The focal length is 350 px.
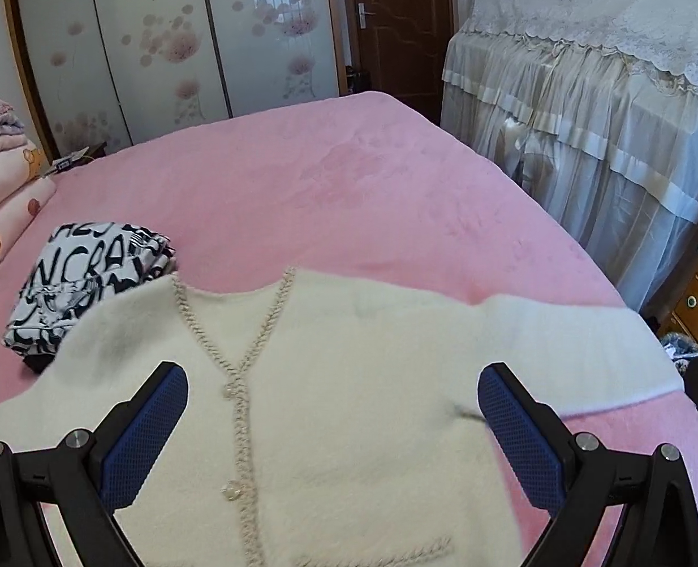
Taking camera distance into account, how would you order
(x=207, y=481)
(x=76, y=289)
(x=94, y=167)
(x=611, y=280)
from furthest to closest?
(x=94, y=167) → (x=611, y=280) → (x=76, y=289) → (x=207, y=481)

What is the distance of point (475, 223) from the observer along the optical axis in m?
0.587

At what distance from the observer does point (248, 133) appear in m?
1.126

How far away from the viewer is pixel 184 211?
0.747m

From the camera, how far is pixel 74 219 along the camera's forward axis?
0.830 meters

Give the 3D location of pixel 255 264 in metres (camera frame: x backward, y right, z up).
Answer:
(-0.568, -0.157, 0.032)

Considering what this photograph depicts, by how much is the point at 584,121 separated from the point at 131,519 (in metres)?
1.349

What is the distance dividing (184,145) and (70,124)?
1.388m

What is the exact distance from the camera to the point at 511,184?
678 mm

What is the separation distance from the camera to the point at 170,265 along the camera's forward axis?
23.06 inches

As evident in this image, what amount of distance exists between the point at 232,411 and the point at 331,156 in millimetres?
698

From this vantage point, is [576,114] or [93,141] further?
[93,141]

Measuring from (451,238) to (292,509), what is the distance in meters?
0.466

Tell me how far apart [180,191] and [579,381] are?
95.8cm

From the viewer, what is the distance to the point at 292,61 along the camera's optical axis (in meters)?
1.724

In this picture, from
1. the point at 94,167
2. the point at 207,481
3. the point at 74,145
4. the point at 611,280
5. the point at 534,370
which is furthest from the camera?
the point at 74,145

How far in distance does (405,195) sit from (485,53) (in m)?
1.136

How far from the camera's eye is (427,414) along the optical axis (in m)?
0.349

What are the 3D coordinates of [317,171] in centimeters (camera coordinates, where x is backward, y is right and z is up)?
(-80.6, -7.6, 27.1)

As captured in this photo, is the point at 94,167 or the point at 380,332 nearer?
the point at 380,332

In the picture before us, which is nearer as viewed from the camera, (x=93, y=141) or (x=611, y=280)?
(x=611, y=280)

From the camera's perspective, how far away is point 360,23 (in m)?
2.075

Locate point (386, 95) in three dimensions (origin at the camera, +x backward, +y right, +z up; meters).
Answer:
(-1.297, 0.166, 0.779)
